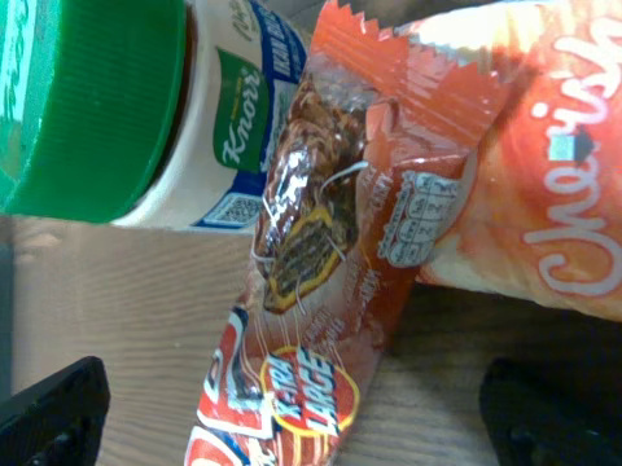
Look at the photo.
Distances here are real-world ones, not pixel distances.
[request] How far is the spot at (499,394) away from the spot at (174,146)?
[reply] 3.4 inches
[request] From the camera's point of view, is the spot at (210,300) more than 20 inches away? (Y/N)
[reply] N
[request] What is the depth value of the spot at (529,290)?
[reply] 2.9 inches
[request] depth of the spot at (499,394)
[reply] 3.6 inches
